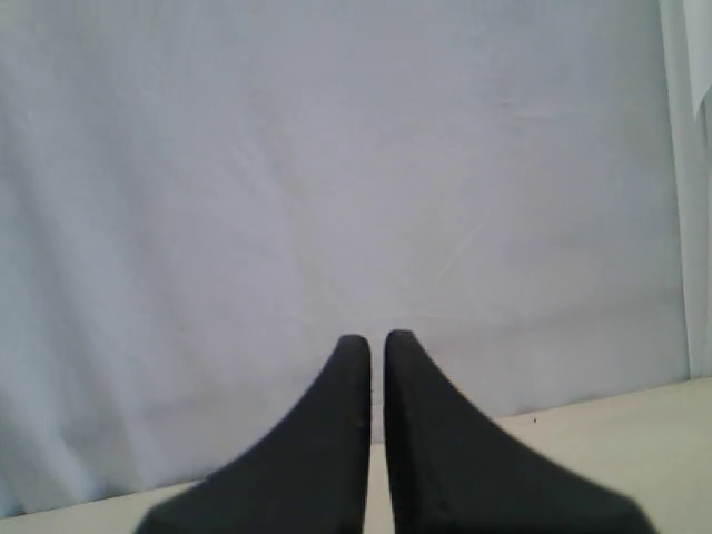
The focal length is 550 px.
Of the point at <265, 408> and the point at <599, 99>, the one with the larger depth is the point at <265, 408>.
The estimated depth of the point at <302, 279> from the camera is 712 mm.
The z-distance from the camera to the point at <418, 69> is 652 mm.
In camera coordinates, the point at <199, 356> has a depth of 742 mm.
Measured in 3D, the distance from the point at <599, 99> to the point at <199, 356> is 596 mm.
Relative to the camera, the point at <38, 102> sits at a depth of 689 mm.
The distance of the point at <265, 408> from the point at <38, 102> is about 487 mm.
